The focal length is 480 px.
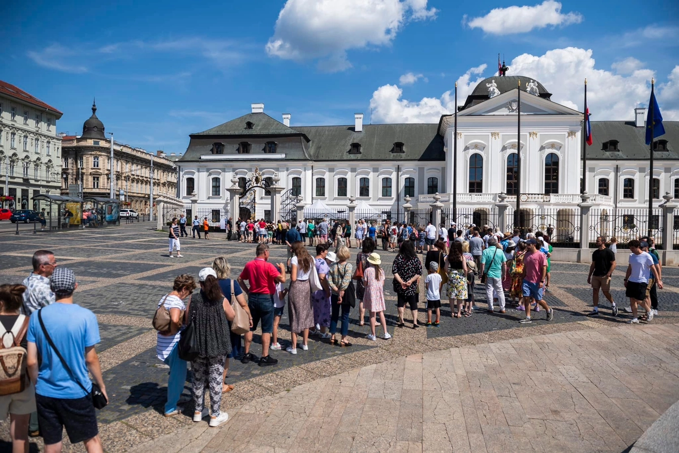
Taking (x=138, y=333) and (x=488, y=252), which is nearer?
(x=138, y=333)

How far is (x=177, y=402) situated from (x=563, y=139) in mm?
40536

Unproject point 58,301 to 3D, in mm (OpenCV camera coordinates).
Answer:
(-2148, 573, 3682)

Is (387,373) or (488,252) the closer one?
(387,373)

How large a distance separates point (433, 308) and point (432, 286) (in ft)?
2.09

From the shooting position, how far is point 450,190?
40.2m

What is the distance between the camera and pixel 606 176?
43938 mm

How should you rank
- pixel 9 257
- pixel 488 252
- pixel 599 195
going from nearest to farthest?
pixel 488 252, pixel 9 257, pixel 599 195

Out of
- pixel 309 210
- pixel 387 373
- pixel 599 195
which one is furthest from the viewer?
pixel 599 195

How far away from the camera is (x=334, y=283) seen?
740 centimetres

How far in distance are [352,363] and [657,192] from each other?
1858 inches

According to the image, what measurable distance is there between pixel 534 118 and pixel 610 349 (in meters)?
35.5

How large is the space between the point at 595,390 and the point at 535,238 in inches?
241

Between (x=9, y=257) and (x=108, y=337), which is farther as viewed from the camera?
(x=9, y=257)

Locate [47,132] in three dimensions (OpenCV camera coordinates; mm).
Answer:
(-38674, -12467, 63719)

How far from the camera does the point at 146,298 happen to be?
10484mm

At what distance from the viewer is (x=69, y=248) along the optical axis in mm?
20766

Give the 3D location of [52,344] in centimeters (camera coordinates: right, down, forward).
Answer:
(-208, 85, 349)

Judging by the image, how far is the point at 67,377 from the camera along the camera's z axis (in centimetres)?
354

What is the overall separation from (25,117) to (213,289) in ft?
224

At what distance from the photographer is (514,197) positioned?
125ft

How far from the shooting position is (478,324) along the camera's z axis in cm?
907

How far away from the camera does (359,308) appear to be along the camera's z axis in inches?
385
